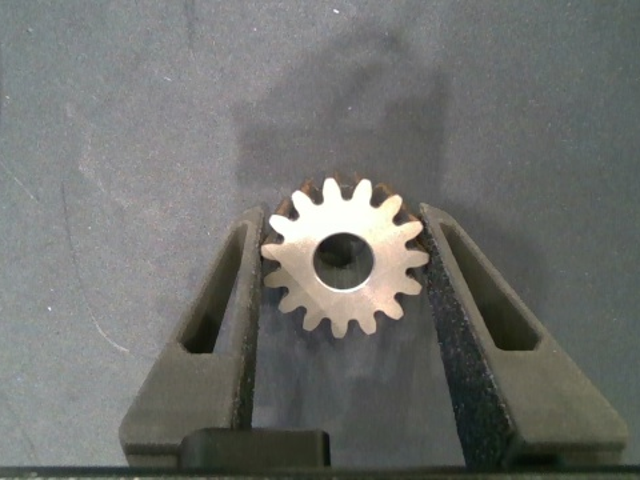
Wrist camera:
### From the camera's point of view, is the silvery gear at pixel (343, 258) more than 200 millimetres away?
No.

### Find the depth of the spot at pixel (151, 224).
13.5 centimetres.

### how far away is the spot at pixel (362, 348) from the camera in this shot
14.3 centimetres.

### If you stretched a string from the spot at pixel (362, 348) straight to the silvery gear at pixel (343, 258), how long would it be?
3.6 centimetres.

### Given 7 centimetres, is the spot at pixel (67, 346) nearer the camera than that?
No.

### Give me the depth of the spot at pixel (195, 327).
8.2 centimetres.

